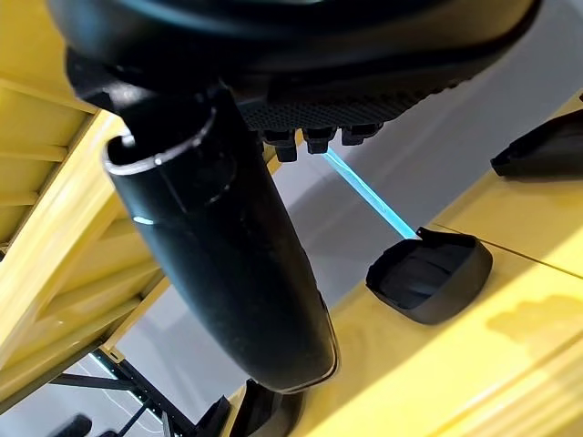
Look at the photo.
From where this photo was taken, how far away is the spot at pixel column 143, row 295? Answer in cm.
The camera is 80.5 cm from the spot at pixel column 143, row 295.
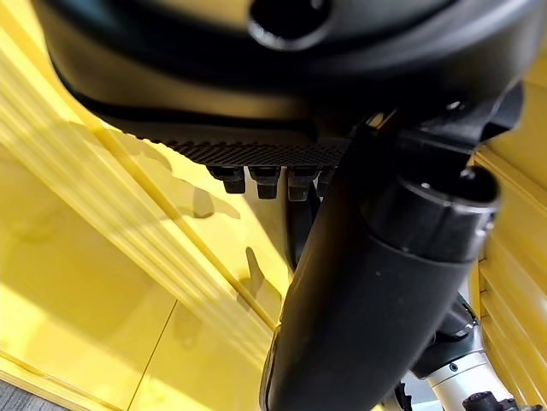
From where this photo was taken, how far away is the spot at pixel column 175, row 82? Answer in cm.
The camera is 5.1 cm from the spot at pixel column 175, row 82.
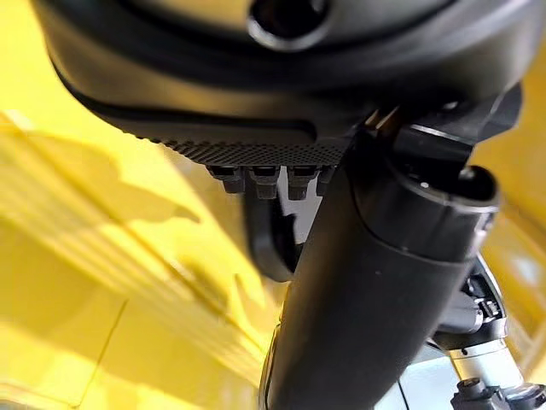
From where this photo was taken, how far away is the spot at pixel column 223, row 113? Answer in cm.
The camera is 6.0 cm from the spot at pixel column 223, row 113.
